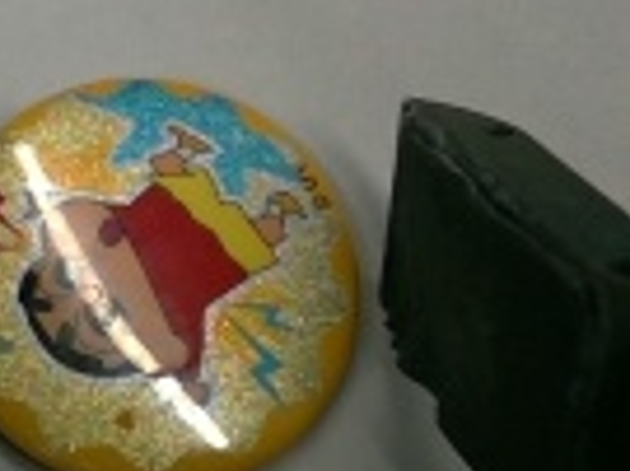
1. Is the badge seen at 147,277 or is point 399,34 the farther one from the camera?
point 399,34
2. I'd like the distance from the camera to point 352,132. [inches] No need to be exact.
about 5 inches
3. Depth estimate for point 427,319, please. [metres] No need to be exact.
about 0.09 metres
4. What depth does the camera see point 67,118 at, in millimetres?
about 108 millimetres
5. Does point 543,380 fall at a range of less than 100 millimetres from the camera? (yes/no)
yes
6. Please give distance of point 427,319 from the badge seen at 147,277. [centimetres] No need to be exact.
about 3 centimetres
